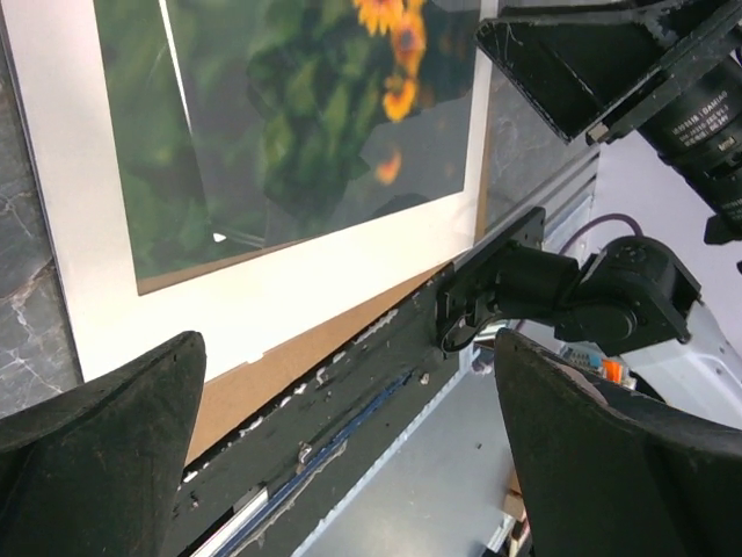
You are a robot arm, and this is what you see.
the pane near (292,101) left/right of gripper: Left
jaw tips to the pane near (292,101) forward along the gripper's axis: 0.123 m
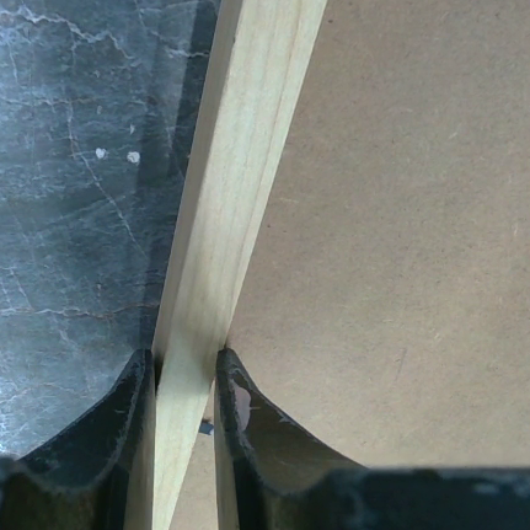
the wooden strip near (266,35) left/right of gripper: Right
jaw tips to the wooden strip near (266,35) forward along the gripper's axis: 0.017 m
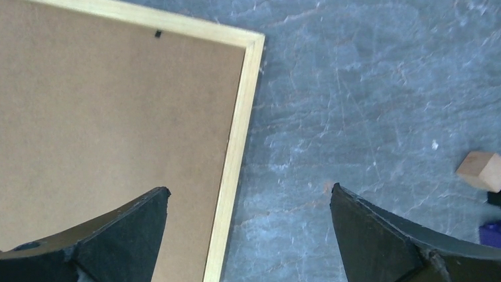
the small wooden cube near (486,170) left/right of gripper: Right
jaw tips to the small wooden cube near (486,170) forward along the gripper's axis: 0.093 m
